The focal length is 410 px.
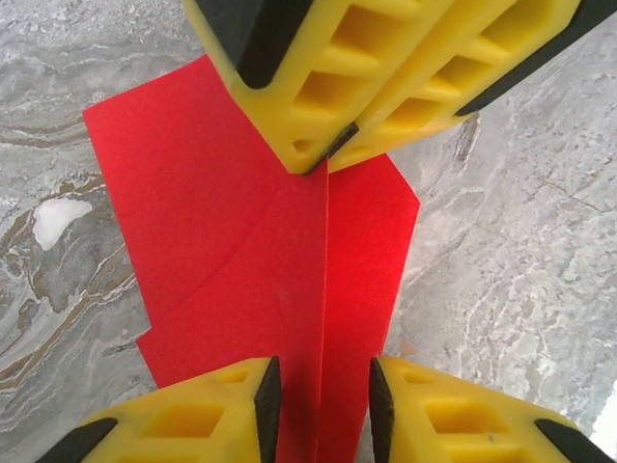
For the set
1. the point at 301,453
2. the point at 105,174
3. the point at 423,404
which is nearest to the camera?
the point at 423,404

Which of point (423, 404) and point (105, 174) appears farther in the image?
point (105, 174)

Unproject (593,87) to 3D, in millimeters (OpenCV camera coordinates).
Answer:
(102, -51, 141)

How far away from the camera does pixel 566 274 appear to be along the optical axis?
0.119 meters

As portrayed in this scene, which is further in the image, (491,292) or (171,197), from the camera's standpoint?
(171,197)

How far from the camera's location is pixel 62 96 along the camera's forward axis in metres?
0.168

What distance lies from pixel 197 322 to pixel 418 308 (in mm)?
67

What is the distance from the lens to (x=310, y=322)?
4.52 inches

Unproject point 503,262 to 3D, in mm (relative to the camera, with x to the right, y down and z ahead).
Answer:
(60, 9, 123)

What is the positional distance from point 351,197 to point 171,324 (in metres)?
0.068

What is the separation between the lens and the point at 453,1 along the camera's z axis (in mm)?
53

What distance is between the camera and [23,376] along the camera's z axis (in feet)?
0.417

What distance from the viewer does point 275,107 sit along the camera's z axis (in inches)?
2.47

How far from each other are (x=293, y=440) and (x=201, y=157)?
0.316ft

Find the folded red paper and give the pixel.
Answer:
(241, 247)

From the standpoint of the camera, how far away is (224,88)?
15.5 cm

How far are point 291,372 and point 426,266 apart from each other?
5.1 centimetres

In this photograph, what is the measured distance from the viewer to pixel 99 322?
131 millimetres
